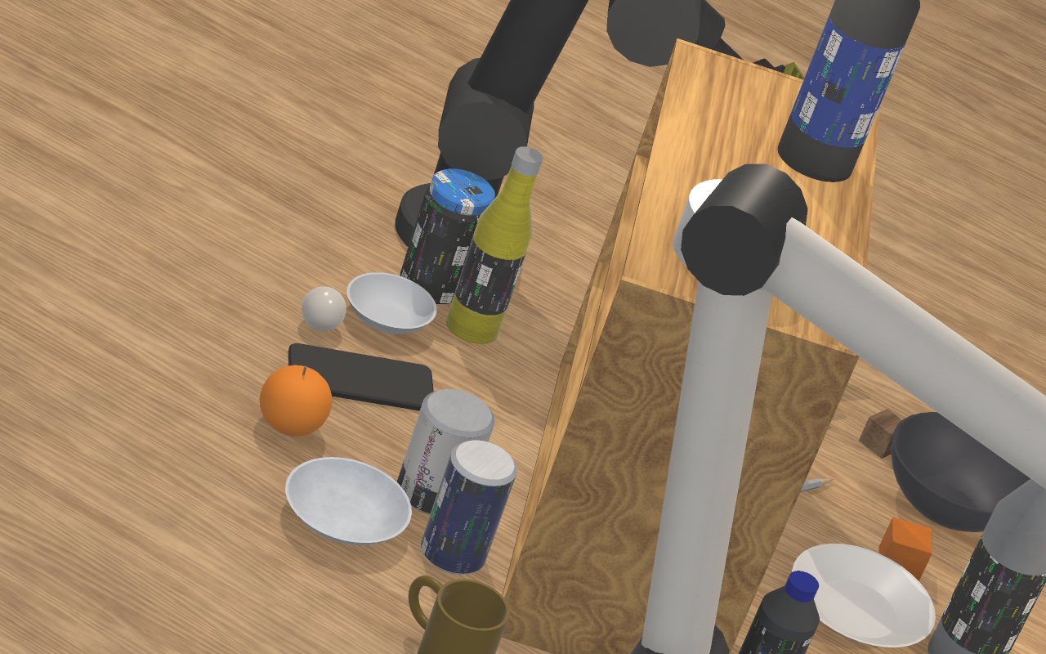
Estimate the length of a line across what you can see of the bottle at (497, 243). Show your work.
True size ≈ 6.0 cm
Endpoints: (473, 236), (525, 253)
Size in the image = sqrt((525 - 473)^2 + (253 - 236)^2) = 55 px
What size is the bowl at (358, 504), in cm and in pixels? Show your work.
True size ≈ 12.5 cm
Endpoints: (287, 481), (408, 521)
Size in the image = sqrt((408 - 287)^2 + (521 - 481)^2) = 127 px
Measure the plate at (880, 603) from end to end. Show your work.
True size ≈ 15.3 cm
Endpoints: (795, 561), (931, 629)
Size in the image = sqrt((931 - 795)^2 + (629 - 561)^2) = 152 px
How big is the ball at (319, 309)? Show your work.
True size ≈ 4.7 cm
Endpoints: (301, 309), (346, 309)
Size in the image = 346 - 301 = 45 px
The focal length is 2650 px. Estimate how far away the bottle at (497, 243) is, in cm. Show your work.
Depth = focal length * true size / size in the image = 2650 * 6.0 / 55 = 289.1 cm
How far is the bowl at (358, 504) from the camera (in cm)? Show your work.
Depth = focal length * true size / size in the image = 2650 * 12.5 / 127 = 260.8 cm
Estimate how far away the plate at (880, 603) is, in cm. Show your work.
Depth = focal length * true size / size in the image = 2650 * 15.3 / 152 = 266.7 cm
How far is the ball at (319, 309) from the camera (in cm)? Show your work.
Depth = focal length * true size / size in the image = 2650 * 4.7 / 45 = 276.8 cm
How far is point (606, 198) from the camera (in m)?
3.23
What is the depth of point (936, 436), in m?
2.94
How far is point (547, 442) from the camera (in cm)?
278.3
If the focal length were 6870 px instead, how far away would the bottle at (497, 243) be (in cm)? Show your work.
Depth = focal length * true size / size in the image = 6870 * 6.0 / 55 = 749.5 cm
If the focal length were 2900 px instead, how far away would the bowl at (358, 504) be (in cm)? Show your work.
Depth = focal length * true size / size in the image = 2900 * 12.5 / 127 = 285.4 cm
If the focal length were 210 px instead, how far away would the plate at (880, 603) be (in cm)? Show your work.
Depth = focal length * true size / size in the image = 210 * 15.3 / 152 = 21.1 cm
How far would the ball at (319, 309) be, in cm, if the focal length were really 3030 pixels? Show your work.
Depth = focal length * true size / size in the image = 3030 * 4.7 / 45 = 316.5 cm
